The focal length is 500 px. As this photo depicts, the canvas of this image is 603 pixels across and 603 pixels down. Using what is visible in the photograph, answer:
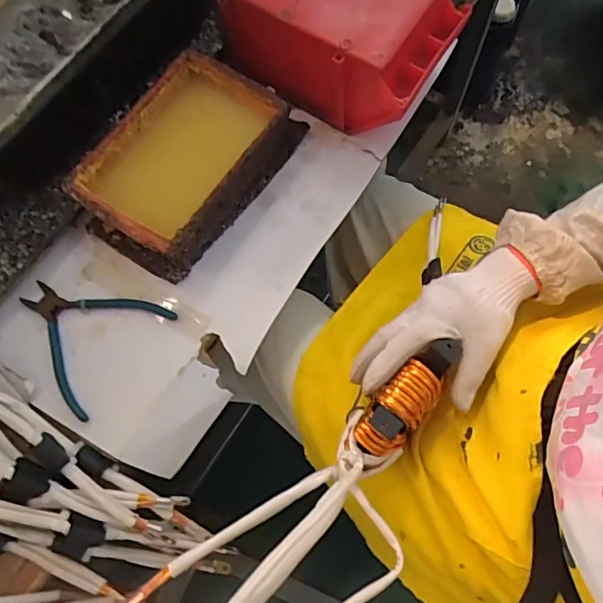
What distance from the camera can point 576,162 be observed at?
1.419 metres

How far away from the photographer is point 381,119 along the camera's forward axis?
0.514 m

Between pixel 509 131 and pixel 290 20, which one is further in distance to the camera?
pixel 509 131

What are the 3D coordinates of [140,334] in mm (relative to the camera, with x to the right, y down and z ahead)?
(-158, 32, 527)

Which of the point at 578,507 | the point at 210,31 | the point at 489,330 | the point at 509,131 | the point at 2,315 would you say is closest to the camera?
the point at 578,507

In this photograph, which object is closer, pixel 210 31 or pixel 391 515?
pixel 391 515

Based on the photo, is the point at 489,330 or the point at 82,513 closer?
the point at 489,330

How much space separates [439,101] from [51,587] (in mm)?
1300

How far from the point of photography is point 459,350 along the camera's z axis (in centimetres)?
40.6

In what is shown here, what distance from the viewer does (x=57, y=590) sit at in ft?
1.660

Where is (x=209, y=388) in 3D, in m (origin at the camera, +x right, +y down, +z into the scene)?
(-0.090, 0.087, 0.523)

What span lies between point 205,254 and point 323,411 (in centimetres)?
20.6

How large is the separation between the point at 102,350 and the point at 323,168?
0.983ft

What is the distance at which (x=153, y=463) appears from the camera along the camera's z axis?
0.511m

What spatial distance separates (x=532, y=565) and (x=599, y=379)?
19.2 cm

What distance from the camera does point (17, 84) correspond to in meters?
0.532

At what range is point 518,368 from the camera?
1.322ft

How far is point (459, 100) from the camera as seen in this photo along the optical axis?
133.8cm

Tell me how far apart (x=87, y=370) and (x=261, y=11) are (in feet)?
1.291

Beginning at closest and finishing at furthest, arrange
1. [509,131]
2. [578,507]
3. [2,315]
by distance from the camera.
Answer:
1. [578,507]
2. [2,315]
3. [509,131]

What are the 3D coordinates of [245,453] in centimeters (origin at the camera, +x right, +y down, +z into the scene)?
(-11.4, 32.5, 110.8)

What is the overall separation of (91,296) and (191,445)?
0.608 feet

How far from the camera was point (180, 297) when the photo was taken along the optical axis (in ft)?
1.741
